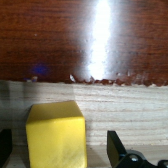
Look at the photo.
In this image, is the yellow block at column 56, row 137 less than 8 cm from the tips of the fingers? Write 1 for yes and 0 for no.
1
